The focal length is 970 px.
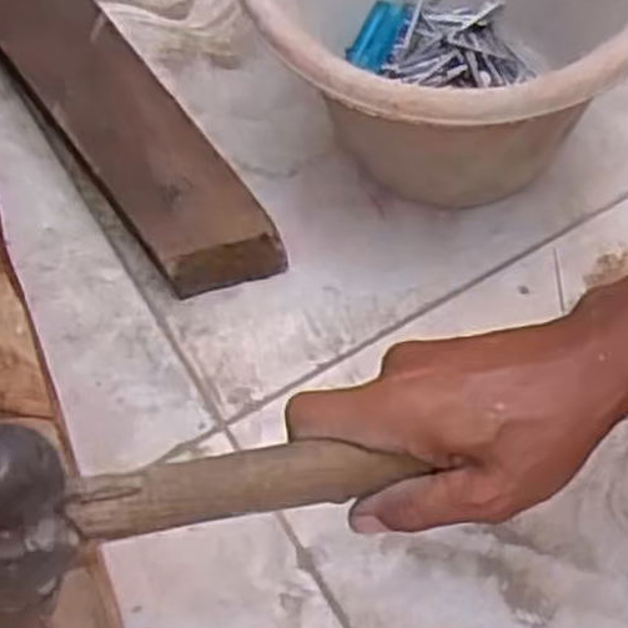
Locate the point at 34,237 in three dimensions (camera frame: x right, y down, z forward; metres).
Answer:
(-0.174, -0.046, 0.639)

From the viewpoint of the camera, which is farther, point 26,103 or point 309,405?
point 26,103

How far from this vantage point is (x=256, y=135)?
0.659m

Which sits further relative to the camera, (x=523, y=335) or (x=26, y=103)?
(x=26, y=103)

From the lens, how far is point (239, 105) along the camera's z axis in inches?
26.50

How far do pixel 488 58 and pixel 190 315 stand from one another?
0.258 m

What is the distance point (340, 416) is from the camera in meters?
0.362

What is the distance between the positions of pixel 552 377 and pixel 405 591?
20.6 centimetres

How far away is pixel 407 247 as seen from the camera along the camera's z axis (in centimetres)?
61.6

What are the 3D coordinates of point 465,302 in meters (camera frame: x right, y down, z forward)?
(0.093, -0.006, 0.589)

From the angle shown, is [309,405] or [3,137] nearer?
[309,405]

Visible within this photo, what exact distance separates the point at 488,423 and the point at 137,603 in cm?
25.7

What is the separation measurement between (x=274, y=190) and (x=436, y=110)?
20.6 centimetres

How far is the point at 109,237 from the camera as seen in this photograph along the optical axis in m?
0.633

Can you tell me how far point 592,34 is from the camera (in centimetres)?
59.7

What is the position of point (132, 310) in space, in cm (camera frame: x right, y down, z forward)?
(-10.9, -0.1, 60.6)

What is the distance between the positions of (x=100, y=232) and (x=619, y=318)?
14.88 inches

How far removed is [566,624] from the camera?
1.603 ft

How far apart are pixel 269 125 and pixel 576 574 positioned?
350 mm

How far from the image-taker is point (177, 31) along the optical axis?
0.713m

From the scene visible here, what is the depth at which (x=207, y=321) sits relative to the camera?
59.6 cm
